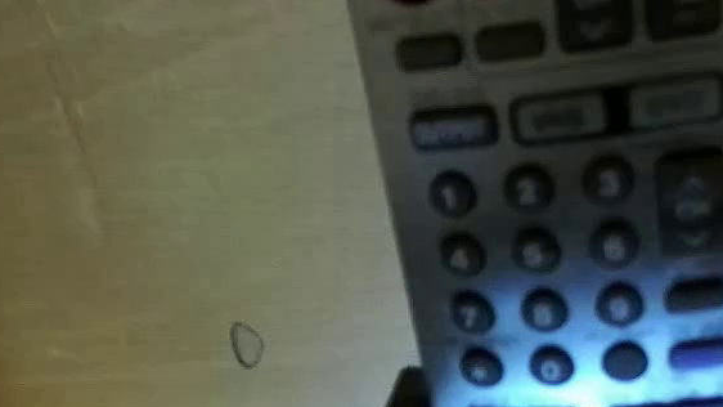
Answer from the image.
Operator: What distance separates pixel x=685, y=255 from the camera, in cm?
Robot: 12.1cm
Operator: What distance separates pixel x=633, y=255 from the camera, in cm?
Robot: 12.2cm
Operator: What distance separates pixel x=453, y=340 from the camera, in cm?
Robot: 13.3cm
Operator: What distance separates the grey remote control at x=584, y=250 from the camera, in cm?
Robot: 12.4cm
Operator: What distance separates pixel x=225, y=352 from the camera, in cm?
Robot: 26.3cm
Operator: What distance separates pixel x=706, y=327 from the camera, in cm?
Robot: 12.3cm
